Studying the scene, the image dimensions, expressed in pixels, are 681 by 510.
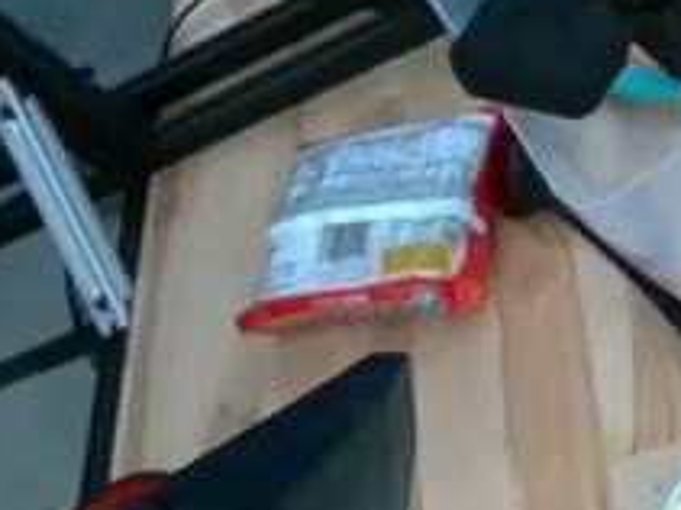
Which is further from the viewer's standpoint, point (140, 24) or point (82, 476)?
point (140, 24)

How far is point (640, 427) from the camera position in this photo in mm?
406

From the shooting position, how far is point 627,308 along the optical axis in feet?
1.431

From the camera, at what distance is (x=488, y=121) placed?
0.509 metres

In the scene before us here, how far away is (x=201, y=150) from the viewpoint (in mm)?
686

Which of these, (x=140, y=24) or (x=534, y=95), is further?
(x=140, y=24)

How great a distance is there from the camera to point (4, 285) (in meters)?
2.439

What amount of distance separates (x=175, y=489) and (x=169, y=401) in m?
0.518

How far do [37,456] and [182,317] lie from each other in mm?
1564

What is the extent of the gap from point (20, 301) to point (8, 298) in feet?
0.138

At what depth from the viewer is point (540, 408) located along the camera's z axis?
44.1 cm

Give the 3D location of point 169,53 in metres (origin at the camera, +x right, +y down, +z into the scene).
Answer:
(-0.108, -0.135, 0.744)

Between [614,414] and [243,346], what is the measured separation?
0.731 feet

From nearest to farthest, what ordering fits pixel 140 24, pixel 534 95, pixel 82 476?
pixel 534 95 < pixel 82 476 < pixel 140 24

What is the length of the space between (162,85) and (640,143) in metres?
0.347

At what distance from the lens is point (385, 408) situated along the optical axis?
96 millimetres

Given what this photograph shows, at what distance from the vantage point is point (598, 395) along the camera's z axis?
426mm

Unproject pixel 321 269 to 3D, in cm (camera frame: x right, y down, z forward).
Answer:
(-0.6, 0.7, 51.3)

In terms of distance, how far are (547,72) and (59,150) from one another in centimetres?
37.9

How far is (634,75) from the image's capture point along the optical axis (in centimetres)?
46.9

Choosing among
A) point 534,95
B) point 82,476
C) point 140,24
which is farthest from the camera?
point 140,24

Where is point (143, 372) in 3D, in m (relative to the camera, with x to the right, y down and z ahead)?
(-0.101, 0.064, 0.615)
